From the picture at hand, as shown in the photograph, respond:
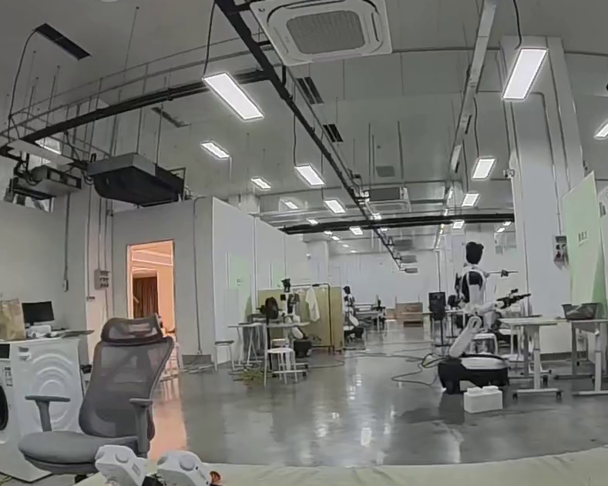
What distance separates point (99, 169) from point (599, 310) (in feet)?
23.42

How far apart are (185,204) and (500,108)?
5751 mm

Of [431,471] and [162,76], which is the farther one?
[162,76]

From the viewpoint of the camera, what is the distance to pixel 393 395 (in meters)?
4.30

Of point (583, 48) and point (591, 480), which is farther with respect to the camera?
point (583, 48)

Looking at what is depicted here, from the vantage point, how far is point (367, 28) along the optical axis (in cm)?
348.3

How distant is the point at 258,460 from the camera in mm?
2641

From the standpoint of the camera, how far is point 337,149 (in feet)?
28.78

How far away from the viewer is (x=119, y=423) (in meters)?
1.86

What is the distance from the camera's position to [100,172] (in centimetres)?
671.0

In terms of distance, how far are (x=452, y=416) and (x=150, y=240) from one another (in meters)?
6.26

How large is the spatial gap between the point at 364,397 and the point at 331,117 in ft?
18.95

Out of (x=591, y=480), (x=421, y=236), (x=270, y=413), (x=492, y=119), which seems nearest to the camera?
(x=591, y=480)

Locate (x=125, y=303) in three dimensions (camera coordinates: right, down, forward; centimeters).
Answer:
(-330.0, 100.9, 762.6)

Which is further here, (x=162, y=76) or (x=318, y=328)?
(x=318, y=328)

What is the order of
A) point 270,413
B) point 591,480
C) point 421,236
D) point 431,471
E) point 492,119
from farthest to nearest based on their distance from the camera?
point 421,236, point 492,119, point 270,413, point 431,471, point 591,480

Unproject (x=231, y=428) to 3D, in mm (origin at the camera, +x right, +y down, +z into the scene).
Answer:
(-671, 1573, 3535)

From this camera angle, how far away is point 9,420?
214.2cm

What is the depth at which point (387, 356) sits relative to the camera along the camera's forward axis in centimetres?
691.8

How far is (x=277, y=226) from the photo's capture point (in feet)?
27.97

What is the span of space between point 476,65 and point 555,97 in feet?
5.28

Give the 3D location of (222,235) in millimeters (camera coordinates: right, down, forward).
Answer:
(-1443, -155, 7698)

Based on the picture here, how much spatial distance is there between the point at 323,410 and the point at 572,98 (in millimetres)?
6247
